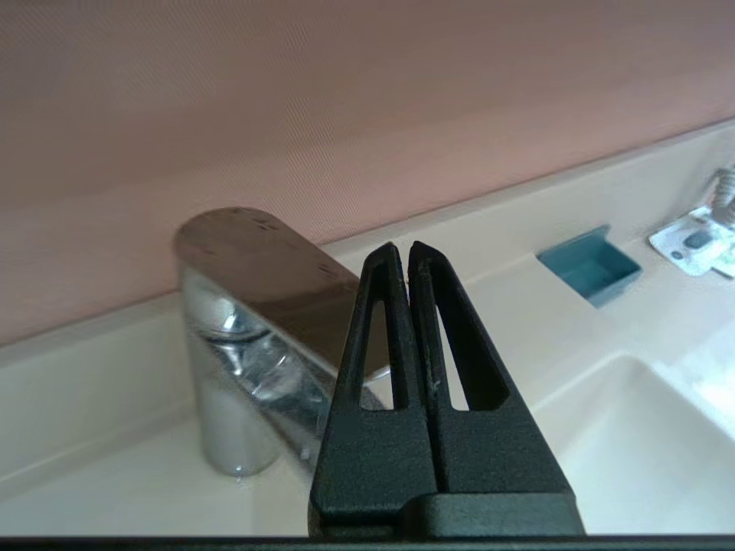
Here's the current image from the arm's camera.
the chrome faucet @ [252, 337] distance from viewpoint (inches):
8.0
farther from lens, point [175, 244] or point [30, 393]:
point [30, 393]
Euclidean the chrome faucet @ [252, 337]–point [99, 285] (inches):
4.3
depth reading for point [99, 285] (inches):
10.1
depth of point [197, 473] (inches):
11.4
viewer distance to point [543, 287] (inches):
17.1
